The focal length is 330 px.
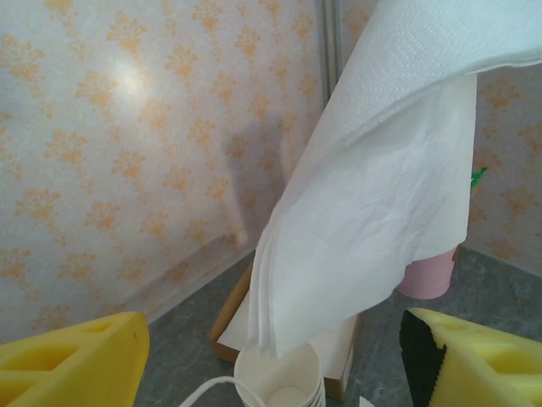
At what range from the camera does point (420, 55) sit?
105mm

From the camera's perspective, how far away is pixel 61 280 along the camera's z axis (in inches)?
21.08

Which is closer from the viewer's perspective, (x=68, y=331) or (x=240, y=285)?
(x=68, y=331)

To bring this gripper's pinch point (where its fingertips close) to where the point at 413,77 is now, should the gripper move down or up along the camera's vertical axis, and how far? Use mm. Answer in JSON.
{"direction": "up", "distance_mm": 75}

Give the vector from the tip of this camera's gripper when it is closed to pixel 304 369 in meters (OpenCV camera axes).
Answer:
(0.039, 0.142, 0.262)

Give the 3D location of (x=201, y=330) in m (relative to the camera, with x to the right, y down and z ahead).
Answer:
(-0.117, 0.226, 0.597)

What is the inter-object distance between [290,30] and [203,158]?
1.025 feet

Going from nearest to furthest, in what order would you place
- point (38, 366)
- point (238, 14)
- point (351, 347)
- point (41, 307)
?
point (38, 366) → point (351, 347) → point (41, 307) → point (238, 14)

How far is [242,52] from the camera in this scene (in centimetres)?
61.7

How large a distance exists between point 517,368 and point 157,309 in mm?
683

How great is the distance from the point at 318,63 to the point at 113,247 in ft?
1.89

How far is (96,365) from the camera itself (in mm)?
71

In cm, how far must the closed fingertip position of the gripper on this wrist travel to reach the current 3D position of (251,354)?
29.3

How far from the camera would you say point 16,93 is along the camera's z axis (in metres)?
0.42

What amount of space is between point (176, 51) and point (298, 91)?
29.8 cm

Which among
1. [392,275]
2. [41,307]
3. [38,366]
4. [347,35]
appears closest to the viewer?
[38,366]

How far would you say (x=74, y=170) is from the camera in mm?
496

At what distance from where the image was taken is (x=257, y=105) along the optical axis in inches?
26.81

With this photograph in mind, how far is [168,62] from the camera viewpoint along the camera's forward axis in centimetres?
53.5

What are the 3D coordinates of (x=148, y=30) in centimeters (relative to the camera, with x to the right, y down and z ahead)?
(-17.8, -26.2, 49.8)

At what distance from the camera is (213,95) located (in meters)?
0.61

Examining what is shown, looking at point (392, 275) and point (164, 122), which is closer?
point (392, 275)

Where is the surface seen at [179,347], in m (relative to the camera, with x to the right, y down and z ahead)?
(-0.152, 0.248, 0.576)

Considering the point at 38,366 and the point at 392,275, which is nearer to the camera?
the point at 38,366

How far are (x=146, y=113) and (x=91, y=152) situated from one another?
10.5 centimetres

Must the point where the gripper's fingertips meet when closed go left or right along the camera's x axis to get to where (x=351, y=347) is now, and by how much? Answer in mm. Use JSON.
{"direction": "right", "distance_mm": 119}

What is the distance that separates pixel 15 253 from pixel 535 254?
0.90 metres
